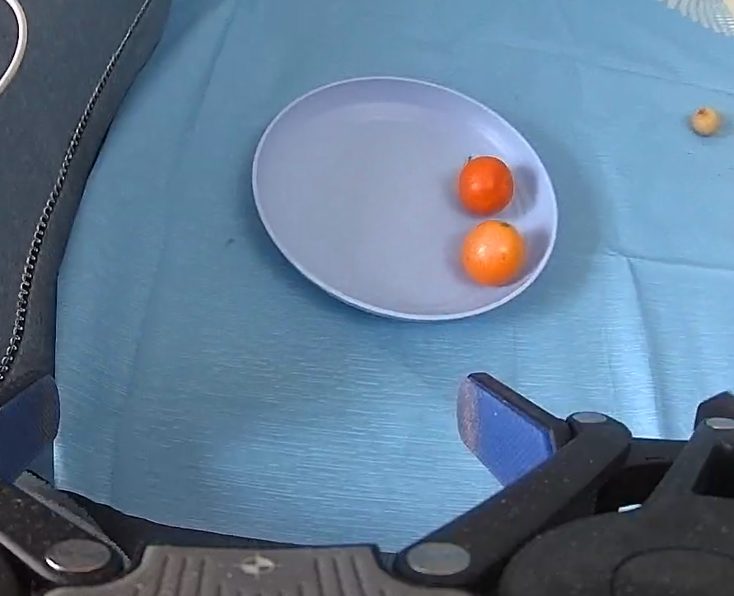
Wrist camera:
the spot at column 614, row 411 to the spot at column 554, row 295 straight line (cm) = 8.5
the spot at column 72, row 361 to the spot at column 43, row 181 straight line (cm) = 11.2
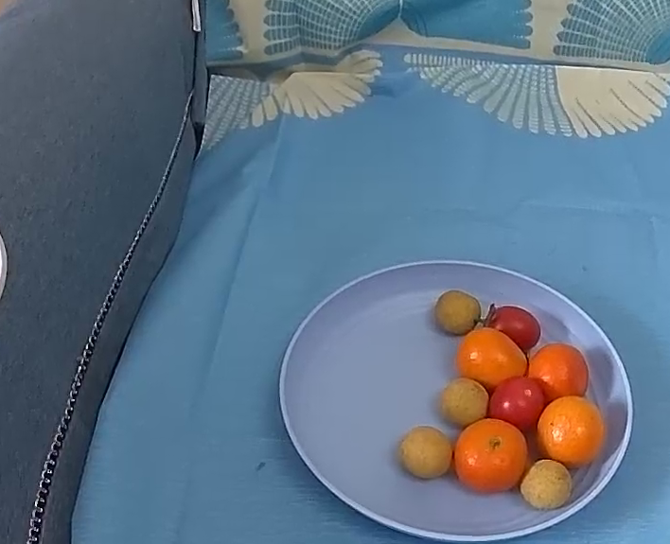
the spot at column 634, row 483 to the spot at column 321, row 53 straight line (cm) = 50.4
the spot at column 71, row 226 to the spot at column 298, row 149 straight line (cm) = 24.7
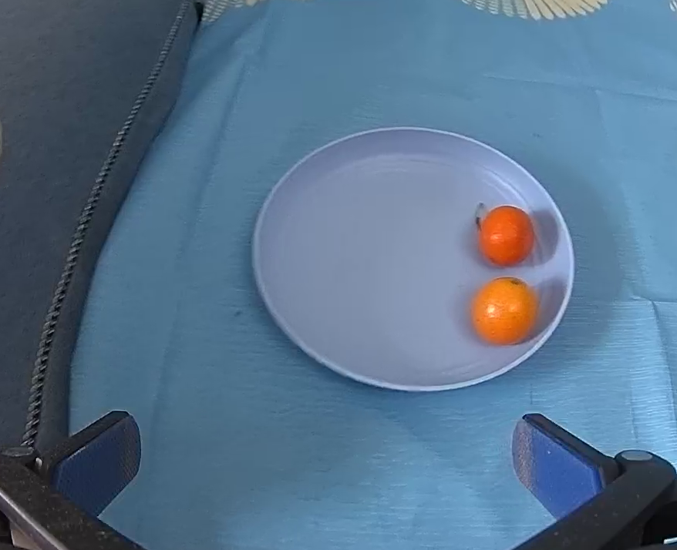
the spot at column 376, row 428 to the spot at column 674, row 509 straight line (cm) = 23.6
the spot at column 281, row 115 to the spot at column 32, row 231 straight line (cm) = 21.9
